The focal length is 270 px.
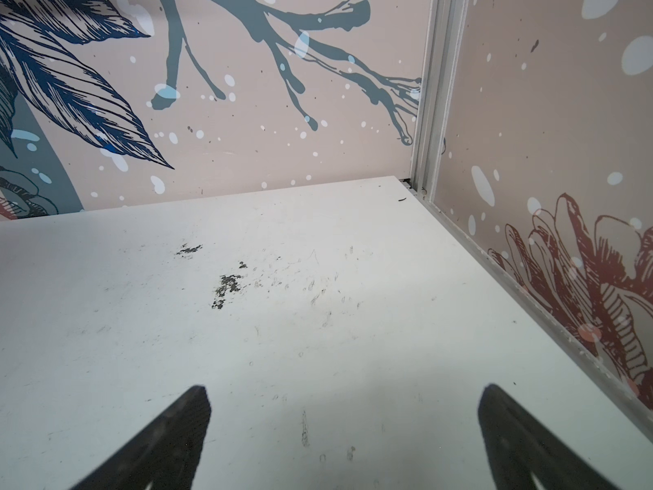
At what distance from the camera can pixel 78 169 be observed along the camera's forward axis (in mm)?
431

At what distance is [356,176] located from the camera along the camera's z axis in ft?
1.691

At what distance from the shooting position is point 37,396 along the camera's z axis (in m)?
0.216

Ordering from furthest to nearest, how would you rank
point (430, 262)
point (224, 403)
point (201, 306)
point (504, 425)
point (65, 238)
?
point (65, 238) > point (430, 262) > point (201, 306) > point (224, 403) > point (504, 425)

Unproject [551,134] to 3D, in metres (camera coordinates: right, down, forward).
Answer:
(0.228, -0.104, 0.263)

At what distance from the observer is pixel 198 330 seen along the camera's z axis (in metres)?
0.257

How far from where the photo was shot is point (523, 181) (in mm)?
306

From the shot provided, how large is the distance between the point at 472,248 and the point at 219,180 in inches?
16.62

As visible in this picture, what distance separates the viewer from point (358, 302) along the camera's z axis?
275mm

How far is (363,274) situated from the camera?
1.006 ft

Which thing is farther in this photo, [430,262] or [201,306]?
[430,262]

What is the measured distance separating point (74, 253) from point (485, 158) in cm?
54.3

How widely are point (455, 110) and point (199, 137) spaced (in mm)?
402

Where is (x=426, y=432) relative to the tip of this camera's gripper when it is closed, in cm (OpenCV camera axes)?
(6.1, 6.8, 8.7)

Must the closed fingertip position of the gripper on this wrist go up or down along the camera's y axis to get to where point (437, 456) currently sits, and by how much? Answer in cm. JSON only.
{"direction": "down", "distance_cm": 7.6}

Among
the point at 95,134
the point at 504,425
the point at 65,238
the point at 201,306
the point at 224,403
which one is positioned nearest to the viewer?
the point at 504,425

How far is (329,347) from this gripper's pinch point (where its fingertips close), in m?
0.144

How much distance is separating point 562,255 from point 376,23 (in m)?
0.380

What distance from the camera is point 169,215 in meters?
0.423

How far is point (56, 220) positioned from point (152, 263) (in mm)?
212

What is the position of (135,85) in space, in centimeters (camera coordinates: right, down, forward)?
(-26.2, -20.5, 39.4)

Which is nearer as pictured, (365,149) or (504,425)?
(504,425)

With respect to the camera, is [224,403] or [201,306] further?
[201,306]

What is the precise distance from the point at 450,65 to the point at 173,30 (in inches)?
15.38

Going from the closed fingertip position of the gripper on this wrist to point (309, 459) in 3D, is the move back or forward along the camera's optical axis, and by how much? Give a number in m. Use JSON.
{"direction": "forward", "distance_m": 0.080}

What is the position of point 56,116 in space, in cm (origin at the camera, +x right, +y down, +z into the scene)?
(-36.6, -16.3, 39.6)

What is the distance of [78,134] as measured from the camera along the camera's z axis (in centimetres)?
41.1
